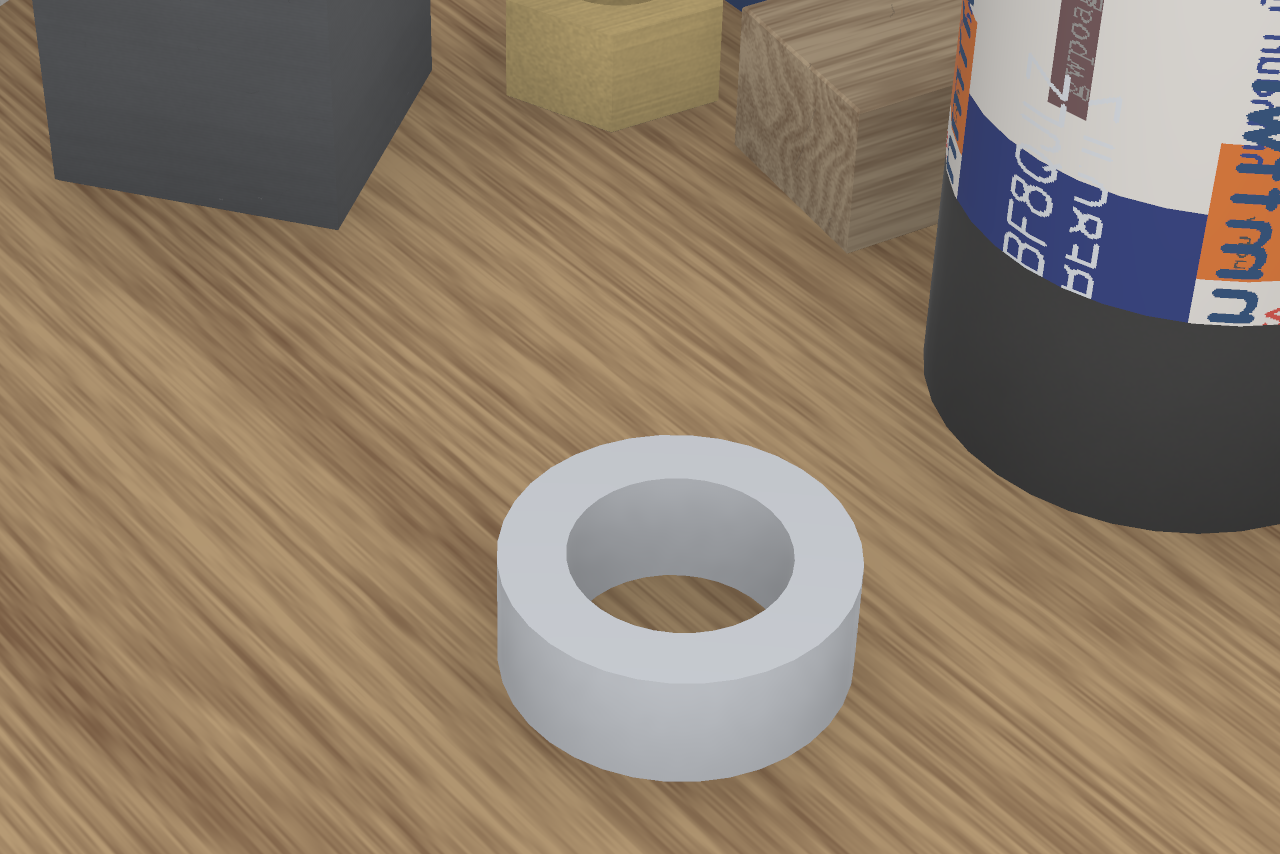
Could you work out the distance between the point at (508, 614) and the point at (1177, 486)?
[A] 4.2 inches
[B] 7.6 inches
[A] 4.2 inches

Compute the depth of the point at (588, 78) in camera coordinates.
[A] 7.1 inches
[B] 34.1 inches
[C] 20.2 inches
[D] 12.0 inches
[C] 20.2 inches

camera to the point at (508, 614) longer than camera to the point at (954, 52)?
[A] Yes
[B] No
[B] No

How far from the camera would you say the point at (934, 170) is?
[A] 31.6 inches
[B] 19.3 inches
[B] 19.3 inches

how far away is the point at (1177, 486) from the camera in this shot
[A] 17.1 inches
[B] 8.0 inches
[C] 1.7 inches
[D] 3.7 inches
[A] 17.1 inches

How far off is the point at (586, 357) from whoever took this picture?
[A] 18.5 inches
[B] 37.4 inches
[A] 18.5 inches

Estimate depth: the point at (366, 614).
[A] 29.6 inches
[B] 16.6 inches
[B] 16.6 inches

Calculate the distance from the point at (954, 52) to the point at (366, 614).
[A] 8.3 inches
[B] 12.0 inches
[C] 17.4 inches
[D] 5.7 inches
[D] 5.7 inches

